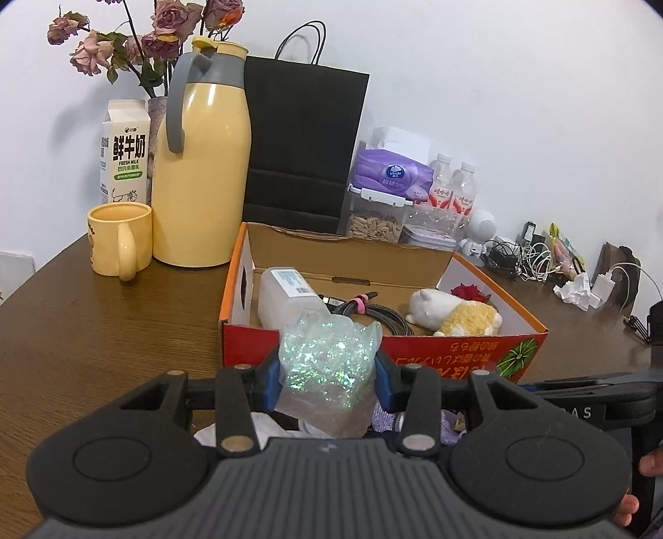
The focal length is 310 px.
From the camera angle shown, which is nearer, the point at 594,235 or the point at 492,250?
the point at 492,250

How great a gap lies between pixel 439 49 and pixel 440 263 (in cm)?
49.1

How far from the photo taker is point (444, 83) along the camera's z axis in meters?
0.558

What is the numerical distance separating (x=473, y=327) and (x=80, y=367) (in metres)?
0.374

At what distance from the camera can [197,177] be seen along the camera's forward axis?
35.2cm

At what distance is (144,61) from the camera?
358mm

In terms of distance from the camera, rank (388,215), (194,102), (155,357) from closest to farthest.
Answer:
(155,357), (194,102), (388,215)

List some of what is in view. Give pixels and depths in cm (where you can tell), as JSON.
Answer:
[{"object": "red cardboard box", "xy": [448, 357], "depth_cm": 25.0}, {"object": "white plastic bottle", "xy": [286, 297], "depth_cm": 25.5}, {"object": "brown table", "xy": [83, 332], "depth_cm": 23.7}, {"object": "purple tissue pack", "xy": [392, 176], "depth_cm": 50.6}, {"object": "clear lidded canister", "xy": [375, 220]}, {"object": "coiled dark cable", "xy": [373, 315]}]

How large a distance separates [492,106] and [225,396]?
797mm

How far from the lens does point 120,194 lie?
1.334 feet

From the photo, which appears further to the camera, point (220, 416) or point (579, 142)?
point (579, 142)

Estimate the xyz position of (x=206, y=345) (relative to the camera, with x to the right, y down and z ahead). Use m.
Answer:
(-0.117, 0.065, 0.276)

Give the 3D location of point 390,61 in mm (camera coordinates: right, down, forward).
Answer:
(127, -453, 528)

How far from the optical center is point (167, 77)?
0.387m

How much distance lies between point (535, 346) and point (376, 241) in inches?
10.15

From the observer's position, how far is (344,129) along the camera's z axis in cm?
48.2

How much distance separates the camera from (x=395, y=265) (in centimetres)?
46.5

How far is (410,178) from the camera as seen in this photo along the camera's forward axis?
0.504 meters
